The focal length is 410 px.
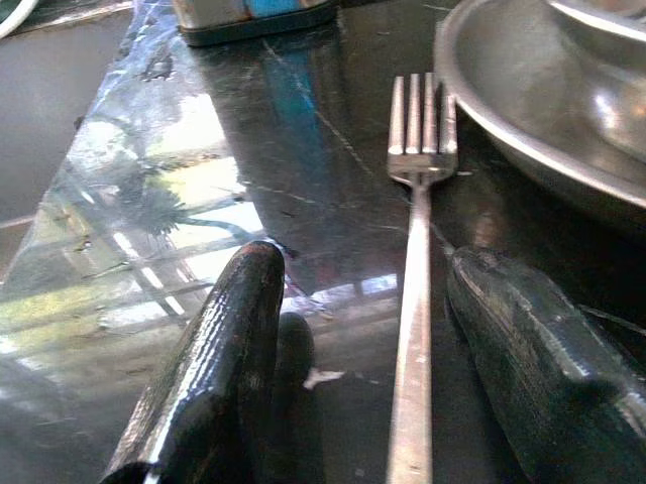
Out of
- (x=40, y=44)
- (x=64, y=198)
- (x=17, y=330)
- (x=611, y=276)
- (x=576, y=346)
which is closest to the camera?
(x=576, y=346)

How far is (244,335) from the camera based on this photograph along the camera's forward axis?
6.6 centimetres

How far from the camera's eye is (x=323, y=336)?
0.104m

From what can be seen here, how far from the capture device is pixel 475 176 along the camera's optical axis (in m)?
0.136

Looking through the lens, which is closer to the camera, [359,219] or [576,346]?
[576,346]

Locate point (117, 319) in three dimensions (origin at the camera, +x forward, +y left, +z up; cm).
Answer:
(12.0, 6.1, -2.4)

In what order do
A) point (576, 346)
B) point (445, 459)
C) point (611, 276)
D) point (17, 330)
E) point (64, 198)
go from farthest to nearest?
point (64, 198), point (17, 330), point (611, 276), point (445, 459), point (576, 346)

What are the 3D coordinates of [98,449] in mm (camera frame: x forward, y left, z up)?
(94, 52, -49)

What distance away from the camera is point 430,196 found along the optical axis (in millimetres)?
133

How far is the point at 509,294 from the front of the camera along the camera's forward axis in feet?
0.233

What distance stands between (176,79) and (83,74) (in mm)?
280

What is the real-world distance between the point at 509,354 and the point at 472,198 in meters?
0.071

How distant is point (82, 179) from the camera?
0.583ft

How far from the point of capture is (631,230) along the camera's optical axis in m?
0.088

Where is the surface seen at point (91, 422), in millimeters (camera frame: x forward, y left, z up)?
(98, 57, -45)

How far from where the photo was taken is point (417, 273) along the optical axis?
0.369 ft

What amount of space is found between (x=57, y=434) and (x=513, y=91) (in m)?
0.168

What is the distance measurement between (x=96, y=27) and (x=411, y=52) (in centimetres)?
35.5

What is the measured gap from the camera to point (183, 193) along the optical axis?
157 mm

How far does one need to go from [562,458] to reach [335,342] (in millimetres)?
54

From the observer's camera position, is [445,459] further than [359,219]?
No

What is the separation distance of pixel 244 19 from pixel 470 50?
0.168 meters
